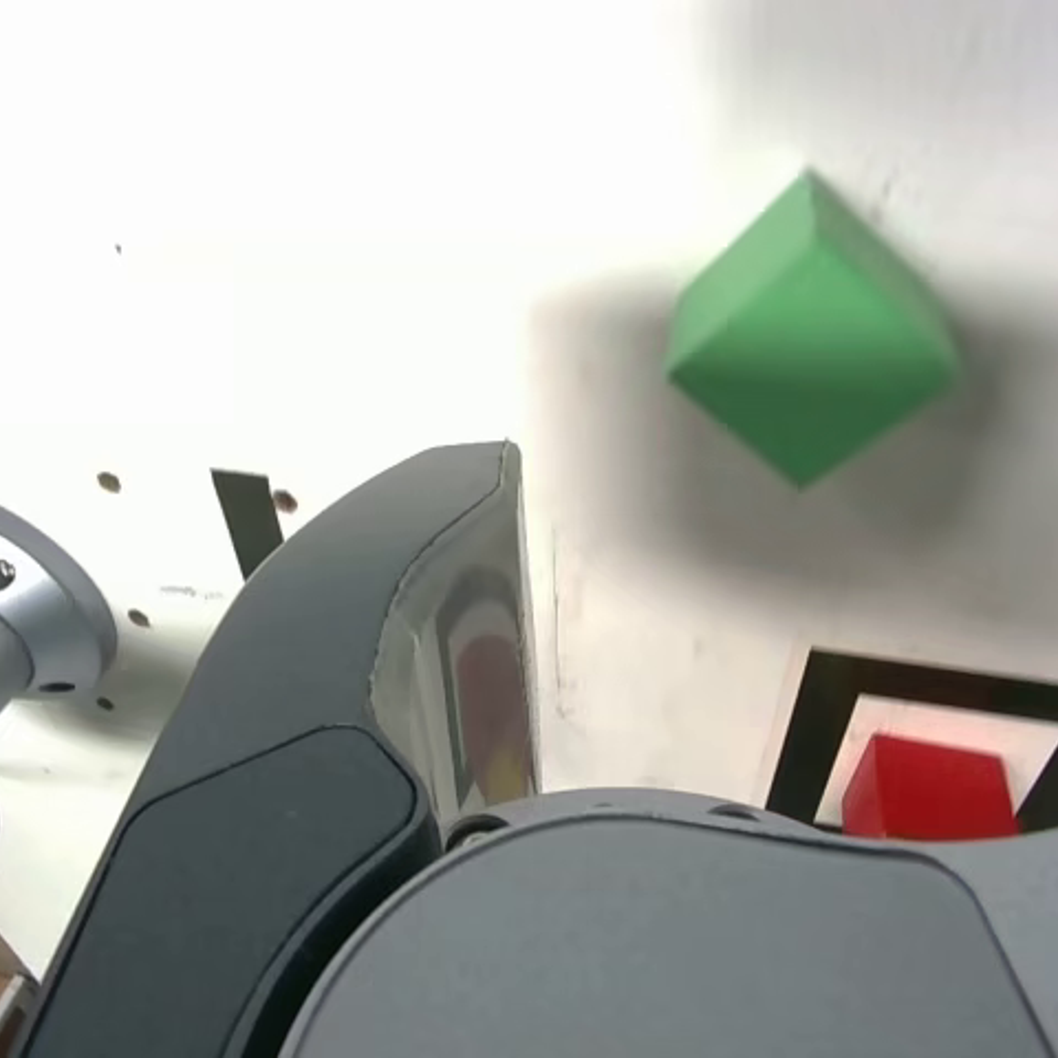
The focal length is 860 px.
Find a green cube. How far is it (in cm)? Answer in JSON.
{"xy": [814, 331], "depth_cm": 16.0}
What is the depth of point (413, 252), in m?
0.21
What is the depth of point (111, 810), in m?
0.44
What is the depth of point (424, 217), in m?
0.21
